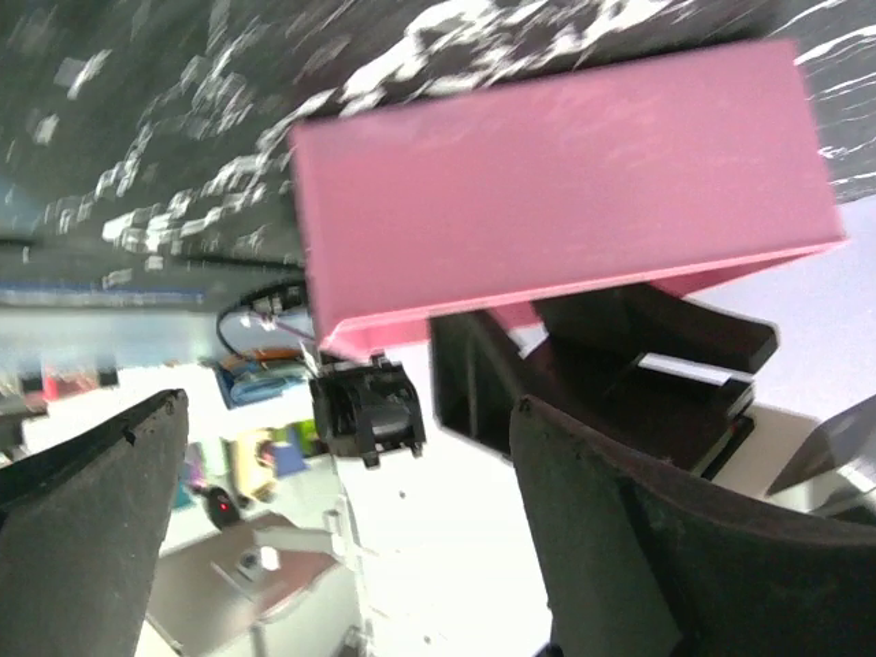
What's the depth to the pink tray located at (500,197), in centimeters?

19.5 cm or so.

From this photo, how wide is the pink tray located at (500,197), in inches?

I'd put it at 2.9 in.

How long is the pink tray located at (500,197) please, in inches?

It's about 6.7 in long.

